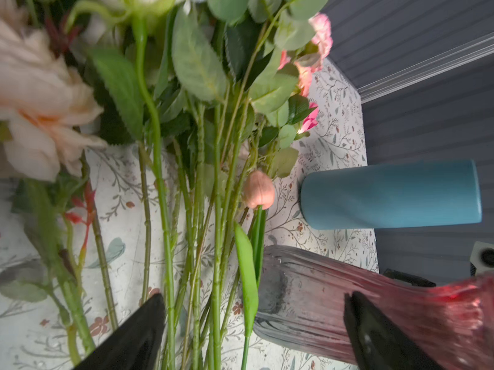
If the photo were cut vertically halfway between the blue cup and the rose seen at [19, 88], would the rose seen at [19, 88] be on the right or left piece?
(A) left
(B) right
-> A
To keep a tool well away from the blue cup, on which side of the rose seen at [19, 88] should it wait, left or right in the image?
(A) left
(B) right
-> A
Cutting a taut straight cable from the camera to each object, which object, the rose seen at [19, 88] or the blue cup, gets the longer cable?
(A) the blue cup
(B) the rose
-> A
